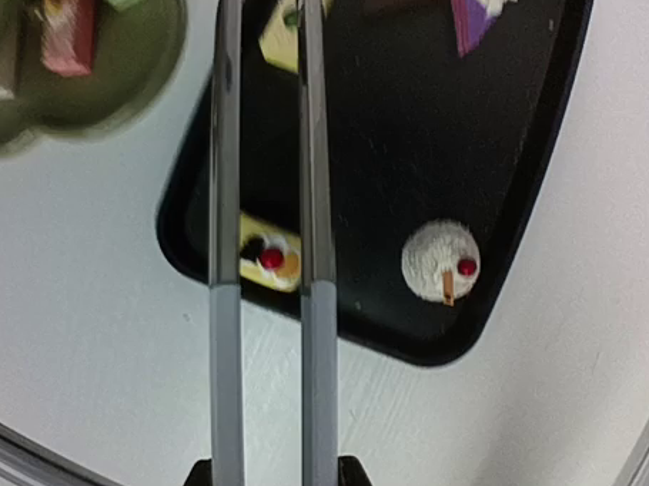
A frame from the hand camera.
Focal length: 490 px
1. distance from camera to the point at (468,300)?
34.6 centimetres
2. Need depth of the point at (457,445) from the camera.
36.3 centimetres
3. Estimate the distance between the camera and the point at (482,24).
30.2 centimetres
4. how far away is the point at (542,461) from the camera in this shot
36.7 centimetres
5. depth of the point at (606,153)
34.3 centimetres
